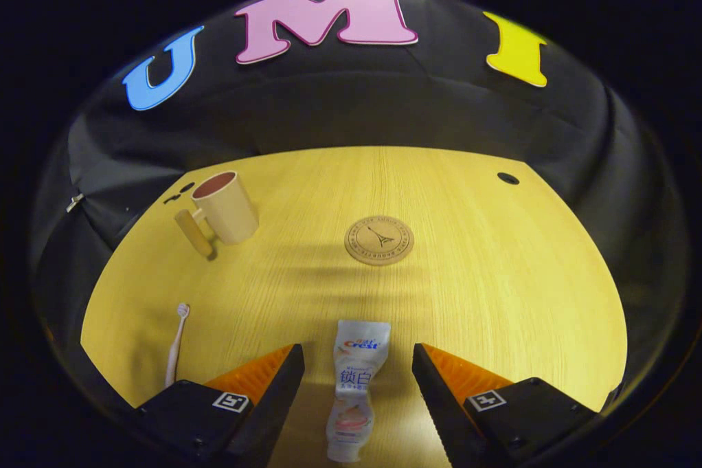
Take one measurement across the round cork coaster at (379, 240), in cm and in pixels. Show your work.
True size ≈ 9.1 cm
Opposite edges: (345, 240), (413, 240)
Apparent size = 413 − 345 = 68 px
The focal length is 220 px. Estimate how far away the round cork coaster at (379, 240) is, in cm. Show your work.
Distance from the camera = focal length × true size / apparent size = 220 × 9.1 / 68 = 29.4 cm
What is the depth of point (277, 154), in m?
0.527
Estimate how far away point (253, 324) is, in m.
0.216
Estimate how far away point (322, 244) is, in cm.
29.3
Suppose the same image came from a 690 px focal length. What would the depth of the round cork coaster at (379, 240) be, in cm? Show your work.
Distance from the camera = focal length × true size / apparent size = 690 × 9.1 / 68 = 92.3 cm
